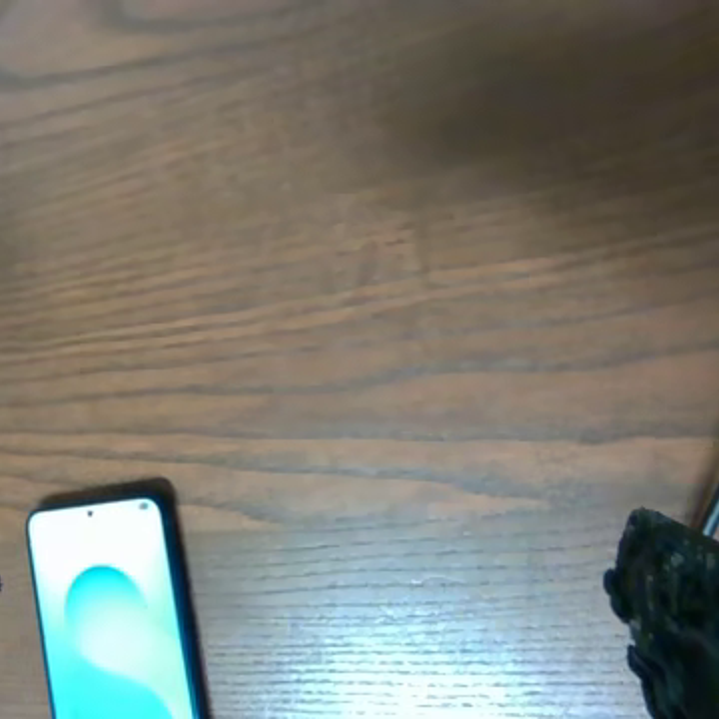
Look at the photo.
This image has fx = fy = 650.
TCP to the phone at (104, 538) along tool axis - 15.3 centimetres
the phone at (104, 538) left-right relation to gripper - left
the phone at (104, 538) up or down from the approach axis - down
